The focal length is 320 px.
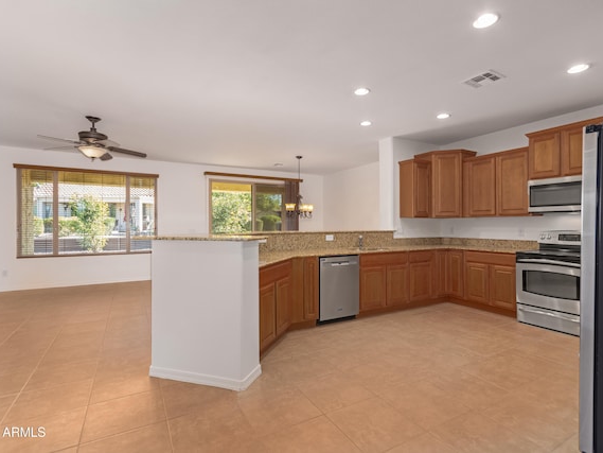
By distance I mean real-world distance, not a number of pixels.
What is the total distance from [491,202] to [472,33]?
293cm

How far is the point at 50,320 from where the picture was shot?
4.29m

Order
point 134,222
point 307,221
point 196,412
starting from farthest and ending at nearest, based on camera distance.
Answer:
point 307,221
point 134,222
point 196,412

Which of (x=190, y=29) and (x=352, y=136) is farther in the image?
(x=352, y=136)

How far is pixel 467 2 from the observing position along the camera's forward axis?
2068 mm

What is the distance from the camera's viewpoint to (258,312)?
9.03 feet

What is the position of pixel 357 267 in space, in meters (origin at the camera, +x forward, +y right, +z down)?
(4.34, 0.77, 0.56)

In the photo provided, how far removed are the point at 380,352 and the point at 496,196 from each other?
302 centimetres

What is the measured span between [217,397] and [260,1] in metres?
2.75

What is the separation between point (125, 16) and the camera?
224 centimetres

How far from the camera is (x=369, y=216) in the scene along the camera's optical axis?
311 inches

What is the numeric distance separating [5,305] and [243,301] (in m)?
4.93

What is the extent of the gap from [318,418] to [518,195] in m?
4.00

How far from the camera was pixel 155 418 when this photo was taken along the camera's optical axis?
6.99 ft

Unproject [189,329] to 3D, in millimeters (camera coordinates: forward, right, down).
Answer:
(2619, -905, 831)

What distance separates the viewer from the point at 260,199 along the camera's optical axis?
8.49 meters

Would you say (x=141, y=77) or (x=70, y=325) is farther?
(x=70, y=325)

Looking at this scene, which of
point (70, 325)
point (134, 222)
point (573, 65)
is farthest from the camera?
point (134, 222)

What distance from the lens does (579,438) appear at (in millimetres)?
1719

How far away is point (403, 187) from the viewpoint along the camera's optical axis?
5.33 m

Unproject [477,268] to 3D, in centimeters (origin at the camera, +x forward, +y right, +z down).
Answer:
(462, 256, 62)

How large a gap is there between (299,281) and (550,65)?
330 centimetres

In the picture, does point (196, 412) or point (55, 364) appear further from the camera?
point (55, 364)
